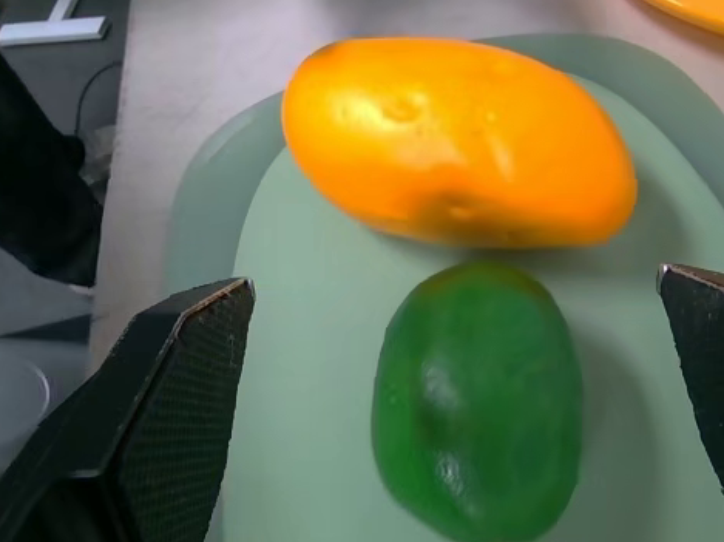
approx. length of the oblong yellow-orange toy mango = 103mm
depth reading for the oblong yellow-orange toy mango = 164mm
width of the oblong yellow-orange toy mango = 59mm
